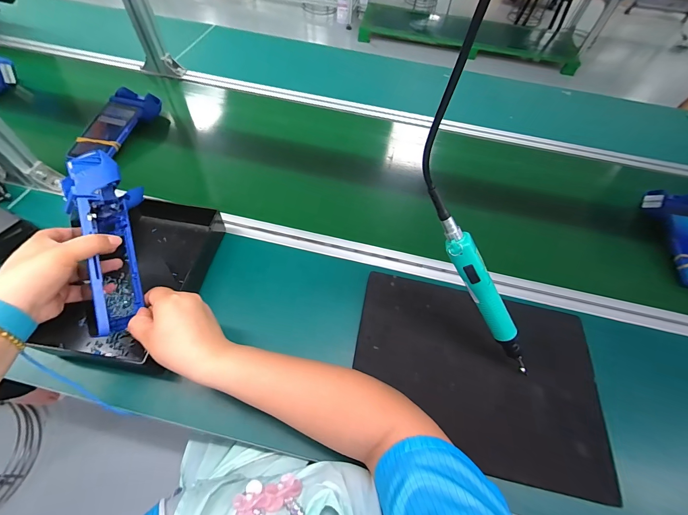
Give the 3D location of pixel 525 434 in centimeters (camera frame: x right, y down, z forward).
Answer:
(24.9, 24.3, 41.8)

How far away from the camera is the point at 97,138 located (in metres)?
0.622

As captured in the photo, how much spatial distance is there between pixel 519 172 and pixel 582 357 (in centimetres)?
55.0

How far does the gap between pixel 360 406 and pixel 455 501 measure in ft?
0.356

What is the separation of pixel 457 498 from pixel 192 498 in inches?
9.95

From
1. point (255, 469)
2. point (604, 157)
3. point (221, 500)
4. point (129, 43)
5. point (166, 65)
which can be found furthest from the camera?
point (129, 43)

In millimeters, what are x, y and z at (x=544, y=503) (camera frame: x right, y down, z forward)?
(250, 307, 380)

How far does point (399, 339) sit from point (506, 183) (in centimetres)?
63.6

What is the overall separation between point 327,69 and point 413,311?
0.882m

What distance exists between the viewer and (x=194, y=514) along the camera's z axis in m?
0.278

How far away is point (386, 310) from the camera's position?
48.5 centimetres

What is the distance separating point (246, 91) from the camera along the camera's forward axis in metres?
0.803

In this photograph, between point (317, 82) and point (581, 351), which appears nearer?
point (581, 351)

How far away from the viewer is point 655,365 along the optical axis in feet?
1.098

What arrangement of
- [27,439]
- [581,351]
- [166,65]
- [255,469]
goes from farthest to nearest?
1. [27,439]
2. [166,65]
3. [581,351]
4. [255,469]

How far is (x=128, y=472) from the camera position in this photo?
103.9 cm

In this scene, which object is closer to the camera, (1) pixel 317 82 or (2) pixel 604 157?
(2) pixel 604 157

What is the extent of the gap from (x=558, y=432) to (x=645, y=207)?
51.2 cm

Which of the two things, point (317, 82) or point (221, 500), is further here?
point (317, 82)

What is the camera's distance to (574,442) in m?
0.406

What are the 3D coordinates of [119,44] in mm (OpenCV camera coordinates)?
(-821, -778, 1113)

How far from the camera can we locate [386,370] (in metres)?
0.432

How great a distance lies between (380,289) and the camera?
0.497 metres
